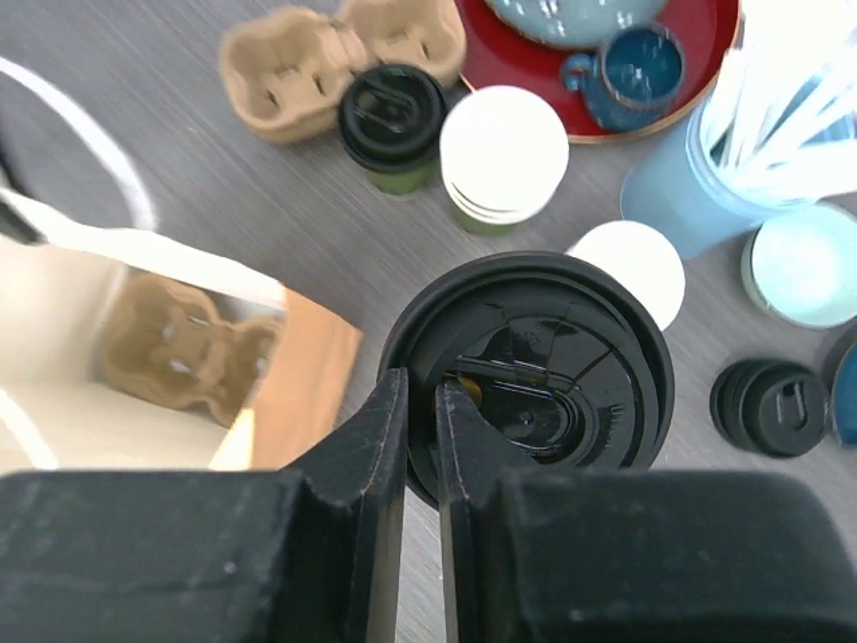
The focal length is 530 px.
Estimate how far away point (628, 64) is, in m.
0.488
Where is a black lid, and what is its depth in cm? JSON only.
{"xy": [394, 103], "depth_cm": 39.8}
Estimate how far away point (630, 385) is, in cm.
14.3
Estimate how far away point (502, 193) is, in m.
0.367
